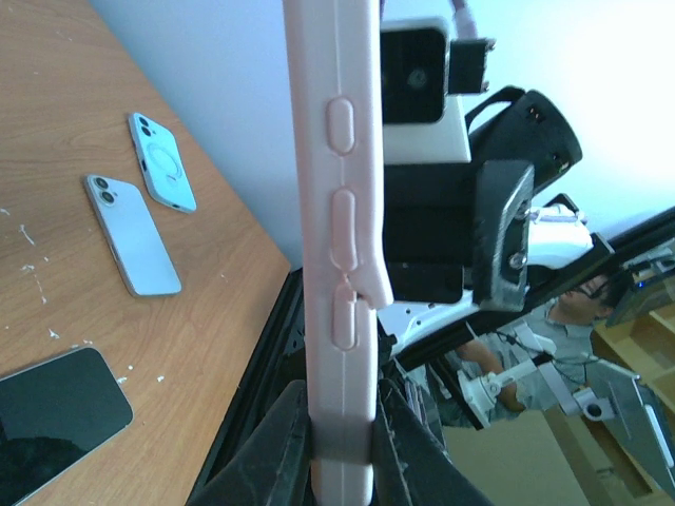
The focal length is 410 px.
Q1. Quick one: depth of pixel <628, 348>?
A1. 362.8 centimeters

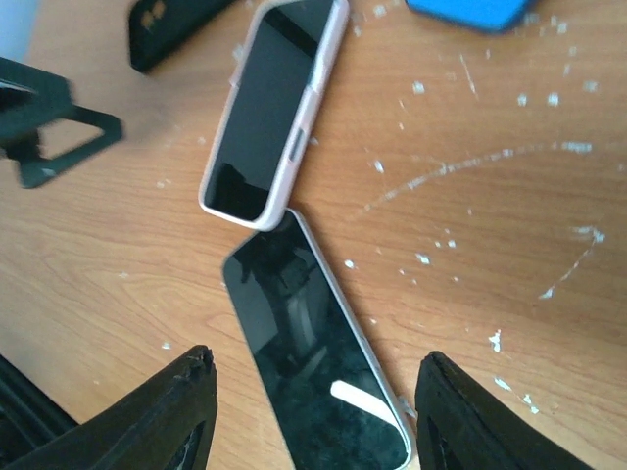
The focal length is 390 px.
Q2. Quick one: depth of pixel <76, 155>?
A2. 25.8 centimeters

